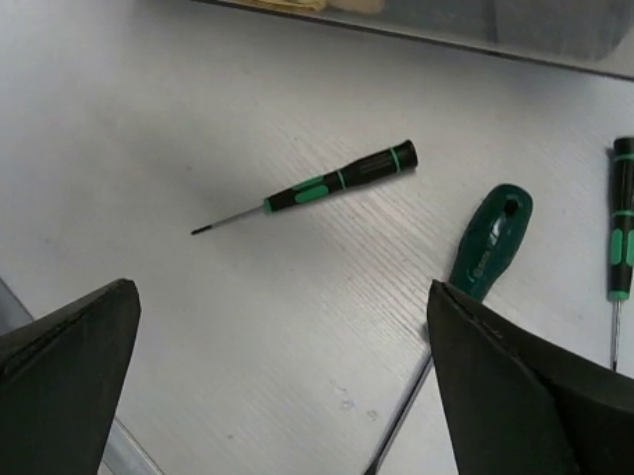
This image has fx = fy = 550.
Looking through the camera, point x=533, y=92 is about 355mm away.
In this image, the depth of point x=629, y=210 is roughly 319mm.
Measured from the camera, the closer of the desk @ x=68, y=143 and point x=451, y=356 is point x=451, y=356.
Point x=202, y=434 is at a depth of 309mm.
Point x=93, y=231 appears at a camera distance of 345mm.
